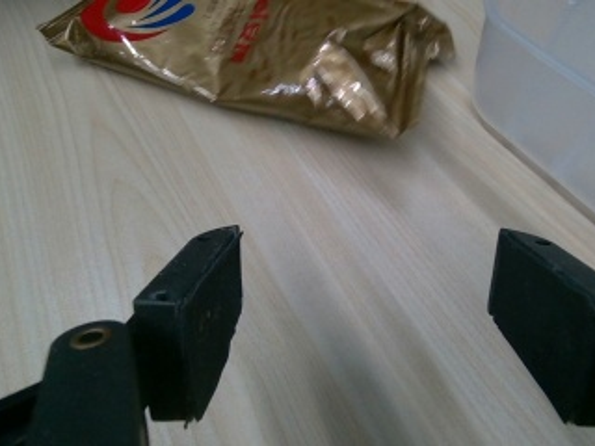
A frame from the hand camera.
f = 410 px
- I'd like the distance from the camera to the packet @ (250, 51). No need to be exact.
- 188 millimetres
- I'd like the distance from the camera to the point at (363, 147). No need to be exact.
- 176 millimetres
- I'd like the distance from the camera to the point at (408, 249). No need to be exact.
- 150 millimetres
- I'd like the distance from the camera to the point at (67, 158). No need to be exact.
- 192 millimetres
